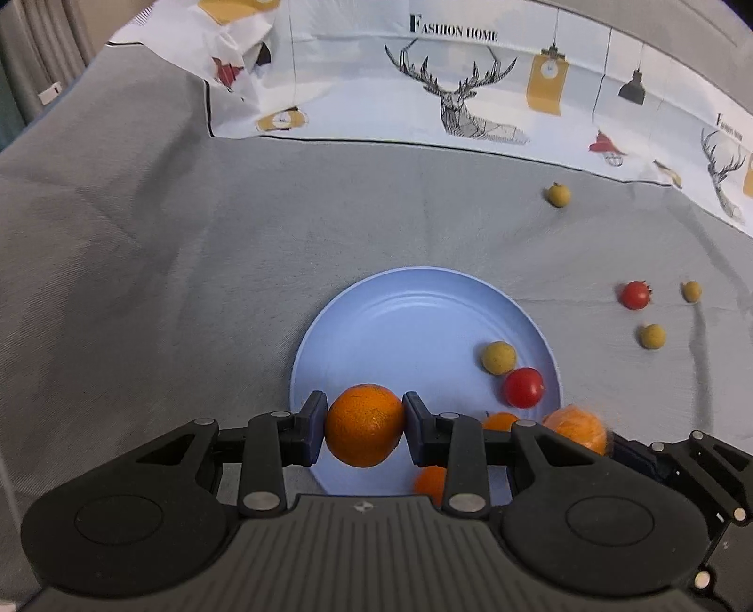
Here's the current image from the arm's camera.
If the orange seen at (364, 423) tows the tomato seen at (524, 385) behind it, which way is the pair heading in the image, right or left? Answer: left
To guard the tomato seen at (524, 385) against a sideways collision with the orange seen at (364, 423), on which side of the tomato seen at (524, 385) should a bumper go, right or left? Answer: left
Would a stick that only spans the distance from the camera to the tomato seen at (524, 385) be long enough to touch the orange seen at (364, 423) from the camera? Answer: yes
